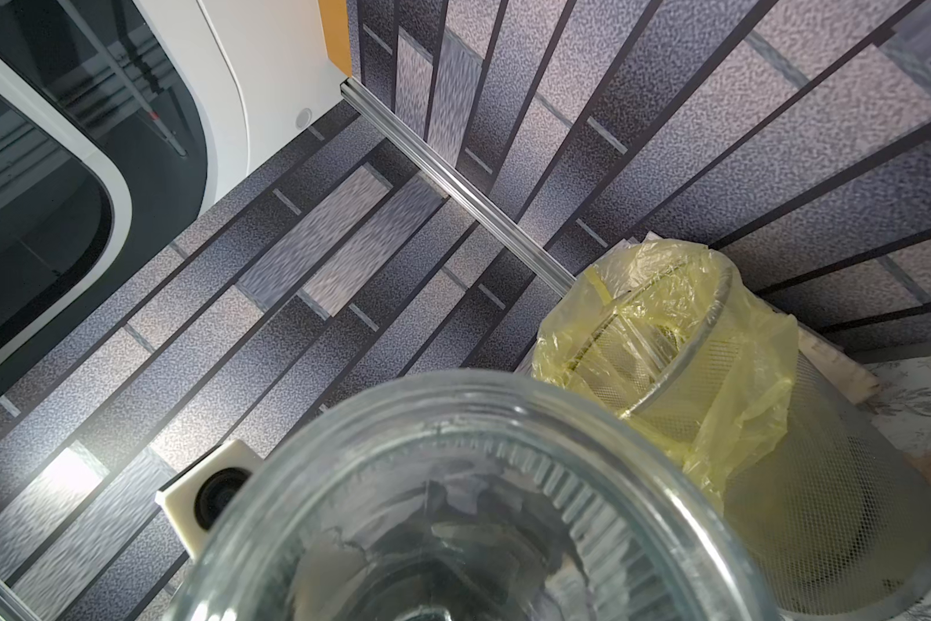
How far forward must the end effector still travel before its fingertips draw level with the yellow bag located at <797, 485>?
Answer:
About 6.5in.
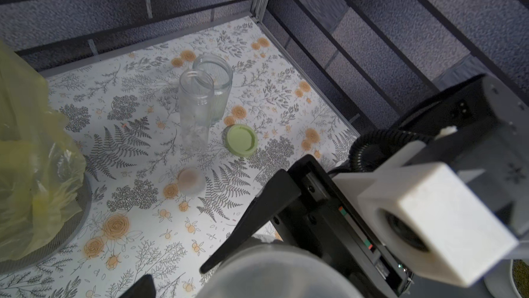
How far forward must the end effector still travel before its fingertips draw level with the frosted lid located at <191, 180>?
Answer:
About 12.0in.
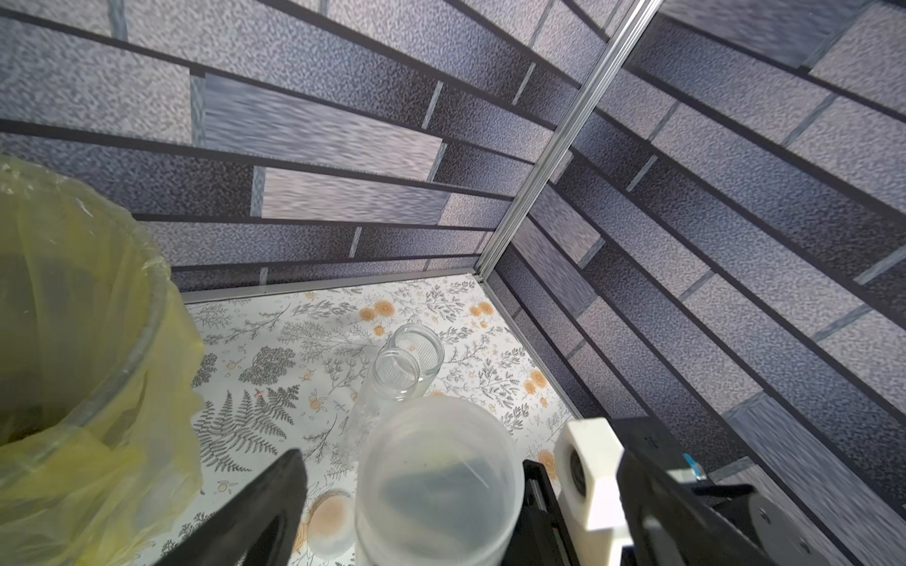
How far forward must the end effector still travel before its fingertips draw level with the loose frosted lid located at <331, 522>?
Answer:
About 5.8in.
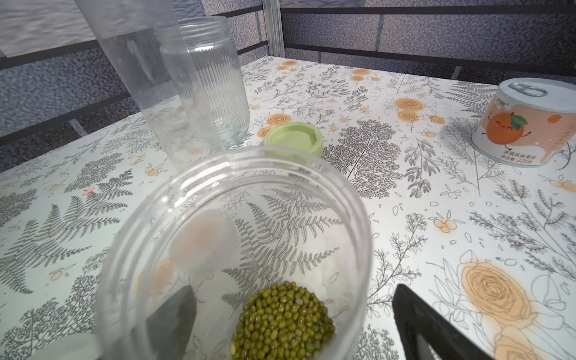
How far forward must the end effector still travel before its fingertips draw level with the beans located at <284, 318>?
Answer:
About 0.5in.
